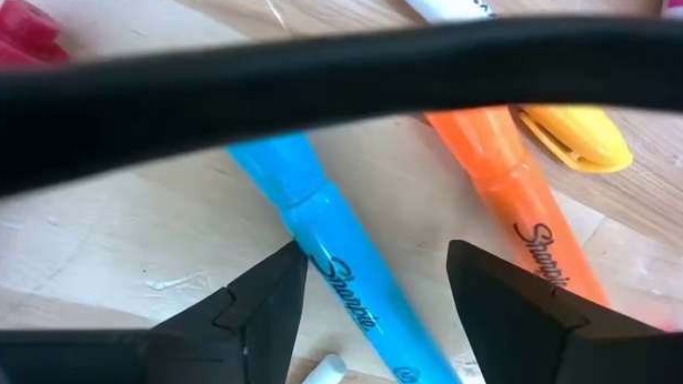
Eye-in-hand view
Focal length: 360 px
Question: Given the spot at pixel (644, 260) and the spot at pixel (243, 339), return the one closer to the camera.
Answer: the spot at pixel (243, 339)

Question: Which is closer to the camera if you compare the spot at pixel (144, 190) and the spot at pixel (632, 256)?
Answer: the spot at pixel (144, 190)

Question: what depth is the spot at pixel (402, 184) at
Answer: roughly 9.5 centimetres

Question: Compute the depth of the spot at pixel (53, 317) in camera coordinates.
Answer: roughly 9.9 centimetres

